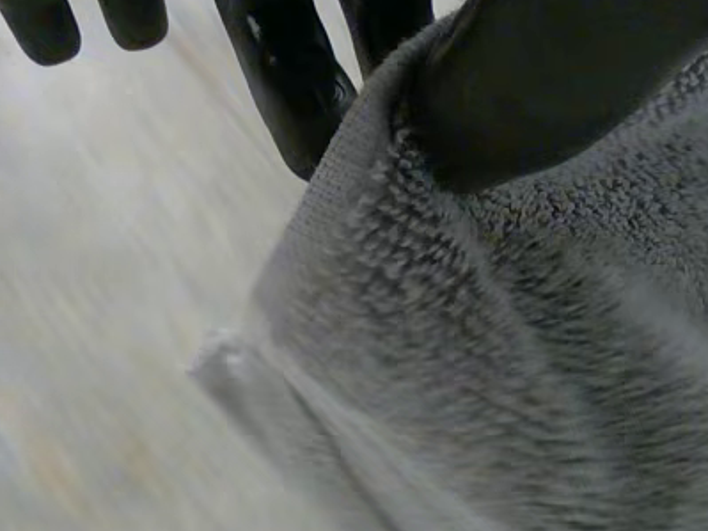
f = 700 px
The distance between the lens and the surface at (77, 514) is 0.521 meters.
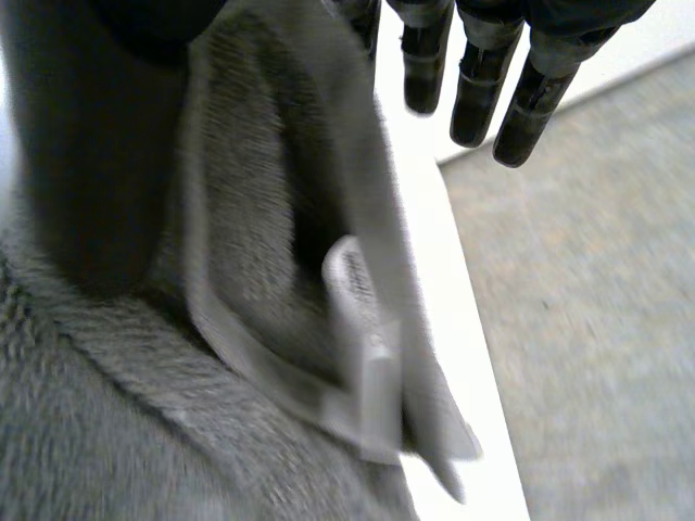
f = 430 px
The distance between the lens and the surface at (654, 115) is 0.678 meters.
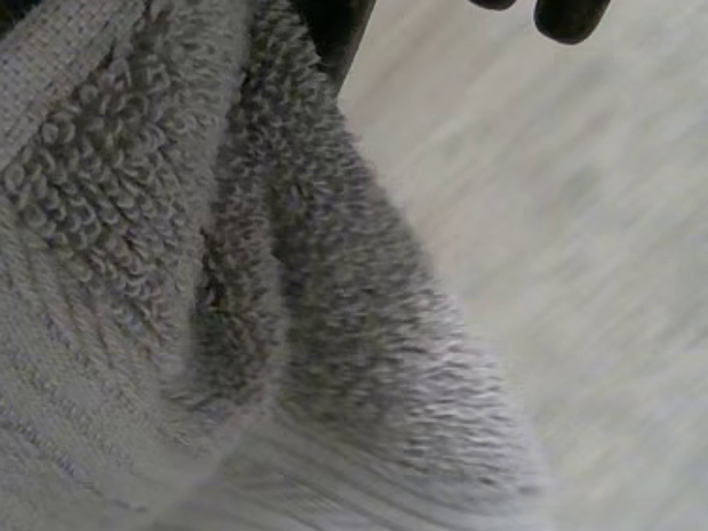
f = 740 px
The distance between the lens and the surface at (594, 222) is 0.585 meters.
